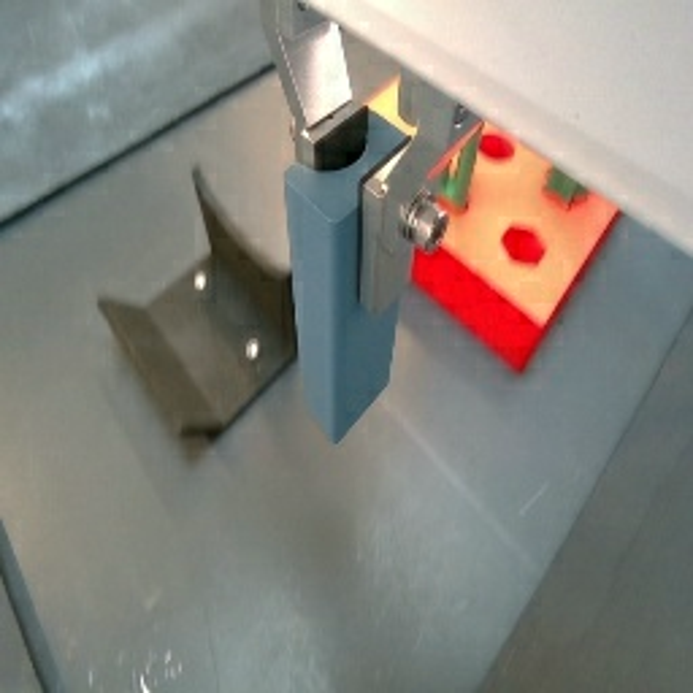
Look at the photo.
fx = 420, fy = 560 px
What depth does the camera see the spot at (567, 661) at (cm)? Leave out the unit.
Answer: 22.0
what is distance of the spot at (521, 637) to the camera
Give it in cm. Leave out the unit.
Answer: 24.4
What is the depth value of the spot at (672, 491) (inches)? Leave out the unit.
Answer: 9.9
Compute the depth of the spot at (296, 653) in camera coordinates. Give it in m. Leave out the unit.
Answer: 0.253
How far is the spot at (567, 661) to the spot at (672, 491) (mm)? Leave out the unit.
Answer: 106
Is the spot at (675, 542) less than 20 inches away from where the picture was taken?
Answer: yep
